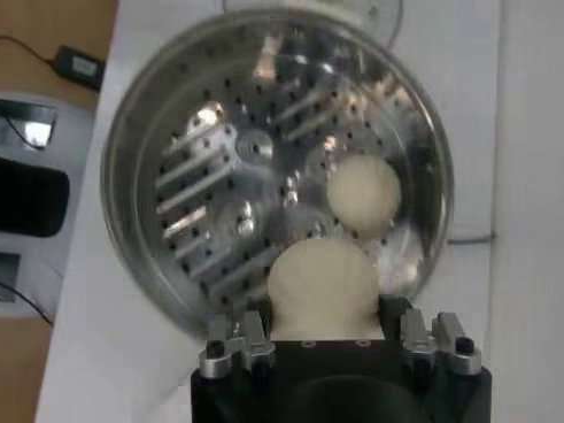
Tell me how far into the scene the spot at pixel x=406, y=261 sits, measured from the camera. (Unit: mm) ~352 mm
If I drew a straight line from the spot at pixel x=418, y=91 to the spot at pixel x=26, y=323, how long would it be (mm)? ~1261 mm
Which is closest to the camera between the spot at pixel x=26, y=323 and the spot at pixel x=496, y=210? the spot at pixel x=496, y=210
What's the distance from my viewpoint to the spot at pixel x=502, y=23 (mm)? ~605 mm
